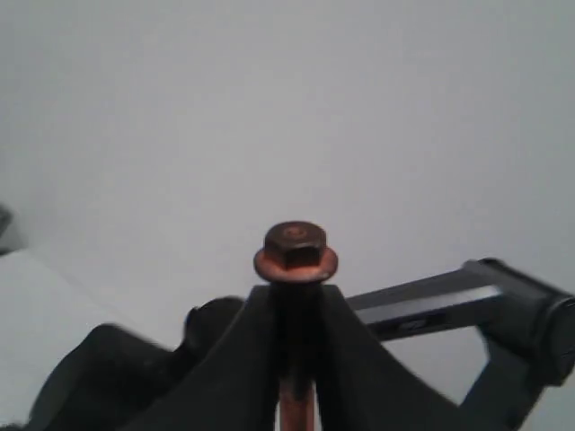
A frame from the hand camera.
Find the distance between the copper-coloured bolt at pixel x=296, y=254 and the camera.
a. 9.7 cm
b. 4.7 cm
a.
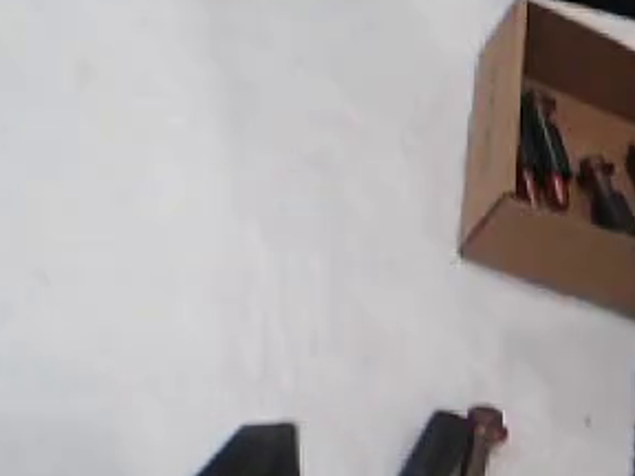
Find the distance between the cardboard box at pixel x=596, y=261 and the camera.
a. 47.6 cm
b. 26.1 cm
a.
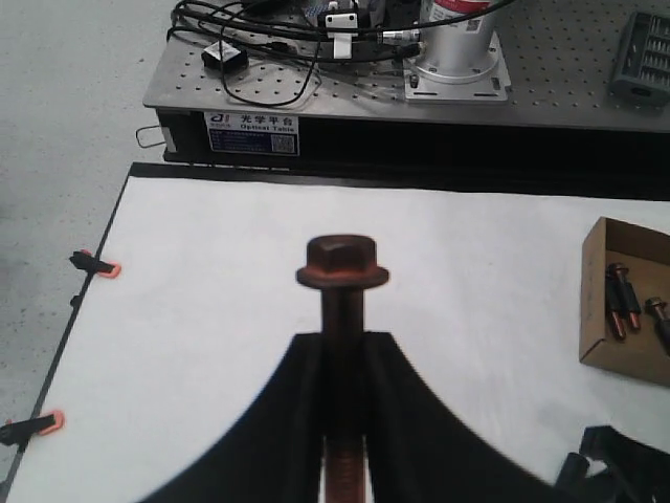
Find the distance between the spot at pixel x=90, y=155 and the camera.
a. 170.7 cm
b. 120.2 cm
a.
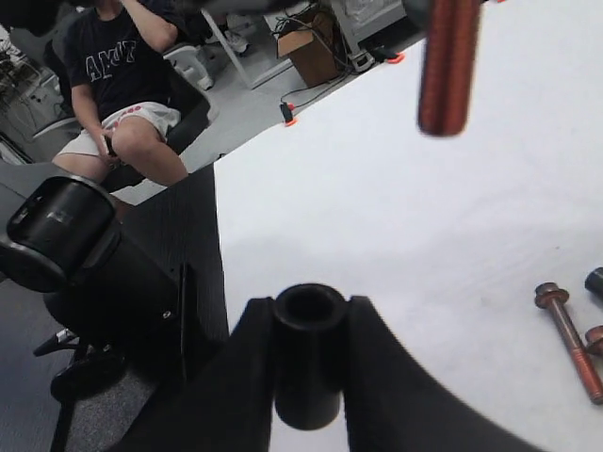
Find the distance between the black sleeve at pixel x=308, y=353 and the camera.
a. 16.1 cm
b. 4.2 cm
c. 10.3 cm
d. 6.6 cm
c.
